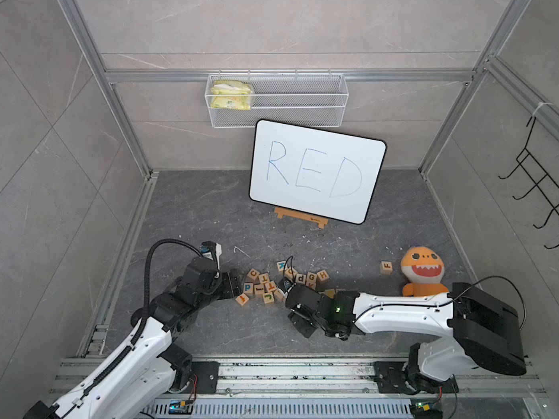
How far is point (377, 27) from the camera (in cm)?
84.1
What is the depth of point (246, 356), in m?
0.807
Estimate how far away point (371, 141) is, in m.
0.891
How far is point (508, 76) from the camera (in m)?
0.811
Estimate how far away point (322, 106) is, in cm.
90.2
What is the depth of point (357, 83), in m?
0.982
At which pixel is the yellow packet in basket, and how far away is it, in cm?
(231, 95), 88.8 cm
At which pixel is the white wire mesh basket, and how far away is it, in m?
(237, 99), 0.888 m
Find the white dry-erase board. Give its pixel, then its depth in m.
(297, 168), 0.981 m
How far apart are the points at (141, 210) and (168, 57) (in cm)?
56.7
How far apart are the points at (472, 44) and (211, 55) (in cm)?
79.2
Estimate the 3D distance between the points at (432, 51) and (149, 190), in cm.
112.3
